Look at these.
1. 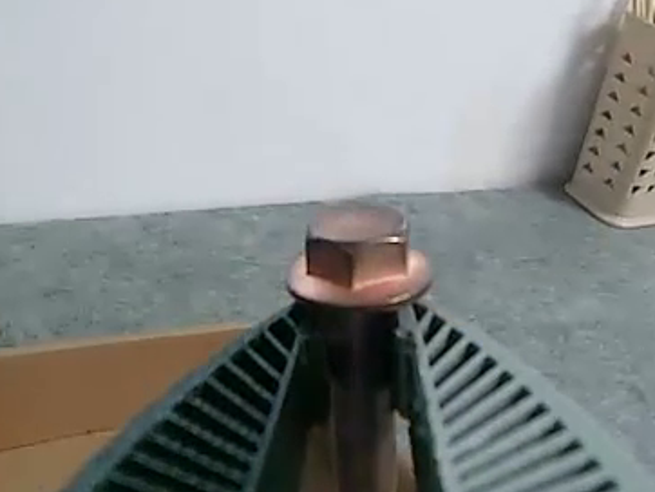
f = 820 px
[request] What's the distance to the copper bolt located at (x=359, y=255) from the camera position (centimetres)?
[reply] 11.4 centimeters
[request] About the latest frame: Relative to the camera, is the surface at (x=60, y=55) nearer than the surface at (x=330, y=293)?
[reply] no
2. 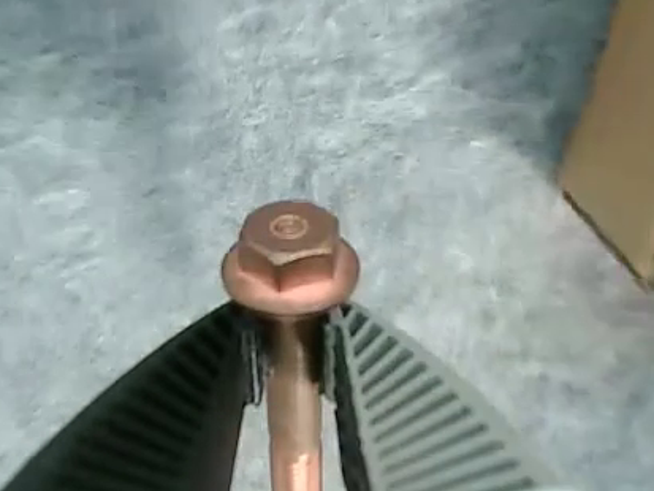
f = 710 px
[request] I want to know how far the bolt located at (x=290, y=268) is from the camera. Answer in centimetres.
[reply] 10.7 centimeters
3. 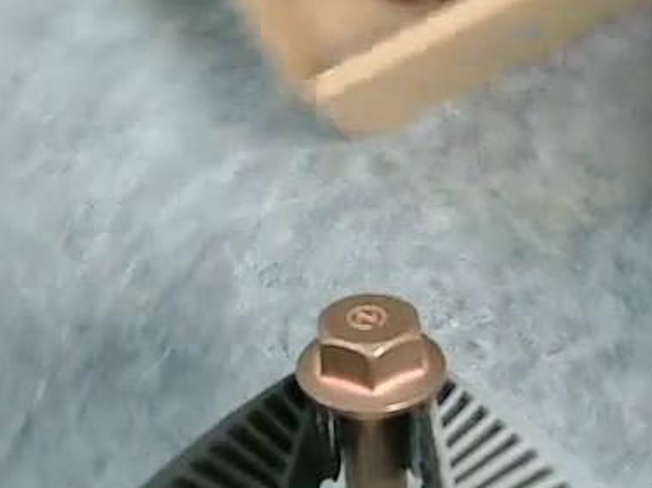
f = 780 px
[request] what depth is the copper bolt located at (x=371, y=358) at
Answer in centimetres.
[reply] 11.1 centimeters
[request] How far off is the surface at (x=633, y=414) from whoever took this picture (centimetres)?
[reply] 19.2 centimeters
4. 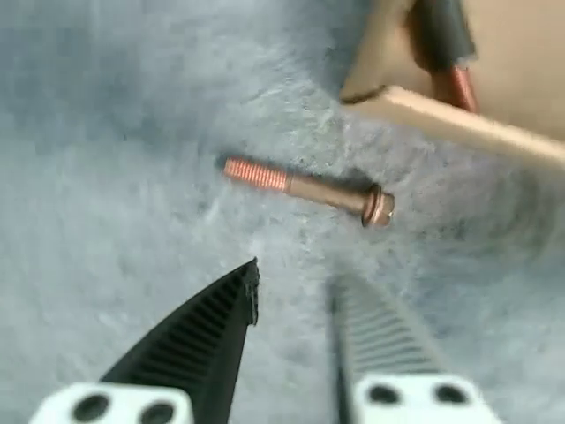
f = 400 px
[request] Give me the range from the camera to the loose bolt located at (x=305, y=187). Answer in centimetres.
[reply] 18.3 centimeters
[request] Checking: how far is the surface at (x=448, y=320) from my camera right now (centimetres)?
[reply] 19.9 centimeters
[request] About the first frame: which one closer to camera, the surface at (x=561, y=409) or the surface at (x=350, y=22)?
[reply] the surface at (x=561, y=409)
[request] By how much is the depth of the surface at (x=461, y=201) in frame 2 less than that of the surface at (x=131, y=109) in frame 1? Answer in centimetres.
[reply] 31.1 centimeters
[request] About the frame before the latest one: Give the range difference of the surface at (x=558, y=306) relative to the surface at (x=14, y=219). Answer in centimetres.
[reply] -4.4 centimeters
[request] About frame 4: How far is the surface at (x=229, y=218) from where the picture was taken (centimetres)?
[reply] 18.5 centimeters
